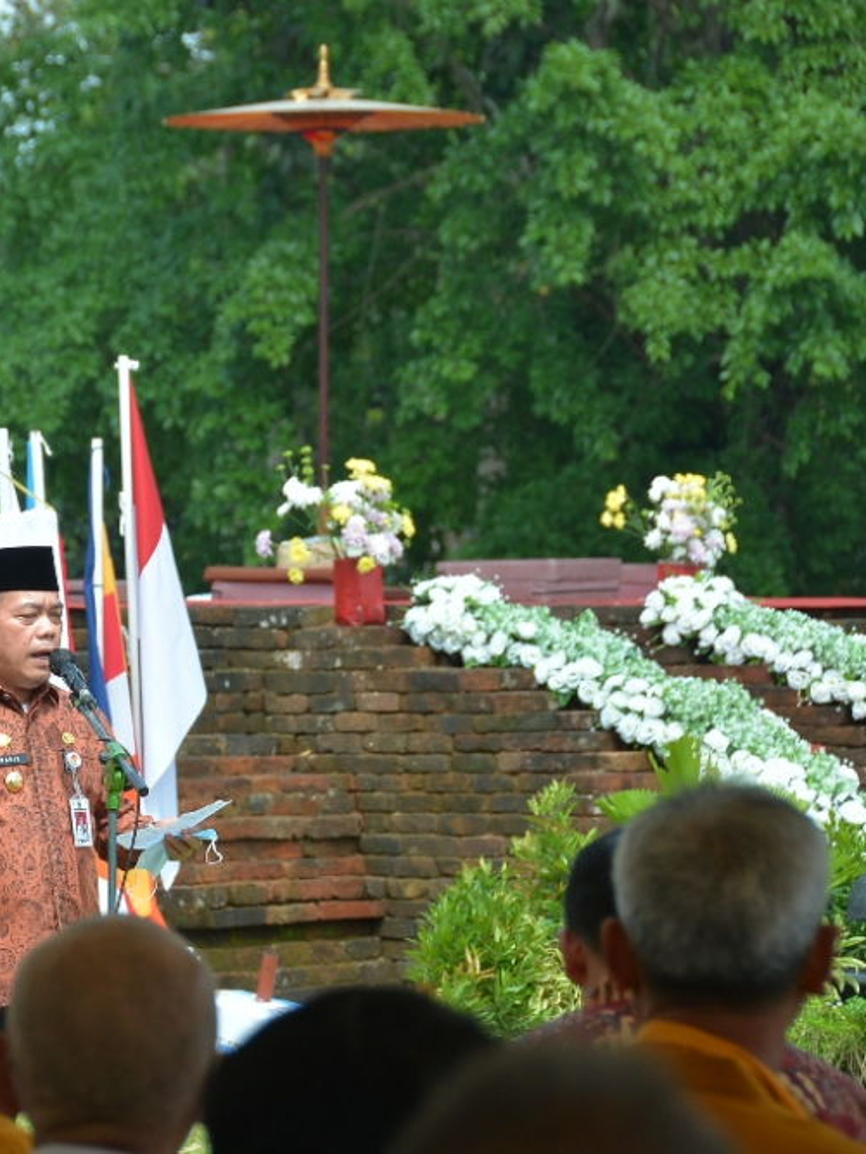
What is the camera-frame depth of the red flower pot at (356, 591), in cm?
2089.1
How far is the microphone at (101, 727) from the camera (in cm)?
1065.6
